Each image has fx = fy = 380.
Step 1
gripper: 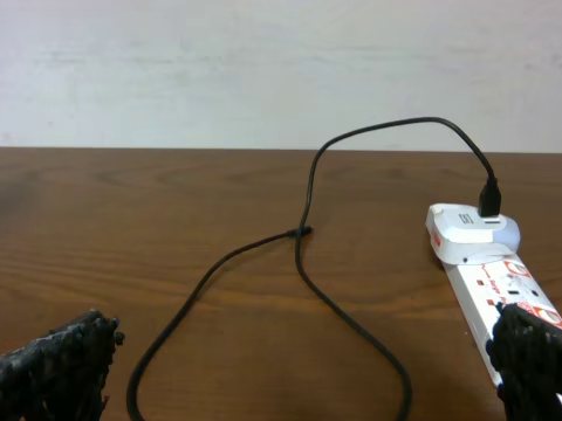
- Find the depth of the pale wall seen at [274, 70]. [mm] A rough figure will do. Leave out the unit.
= 546
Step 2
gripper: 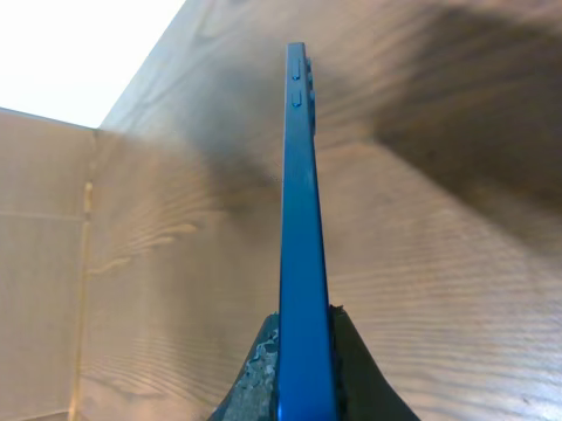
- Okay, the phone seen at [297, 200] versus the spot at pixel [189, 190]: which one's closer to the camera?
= phone seen at [297, 200]
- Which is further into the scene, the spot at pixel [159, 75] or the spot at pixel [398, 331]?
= spot at pixel [159, 75]
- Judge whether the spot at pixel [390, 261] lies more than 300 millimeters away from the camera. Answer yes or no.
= No
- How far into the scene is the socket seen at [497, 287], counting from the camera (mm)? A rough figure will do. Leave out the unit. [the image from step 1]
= 291
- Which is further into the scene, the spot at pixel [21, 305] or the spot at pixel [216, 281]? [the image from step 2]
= spot at pixel [21, 305]
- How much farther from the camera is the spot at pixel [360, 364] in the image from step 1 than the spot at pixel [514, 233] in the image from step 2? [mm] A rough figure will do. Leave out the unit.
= 97
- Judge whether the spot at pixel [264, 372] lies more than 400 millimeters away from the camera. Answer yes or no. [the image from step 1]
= No
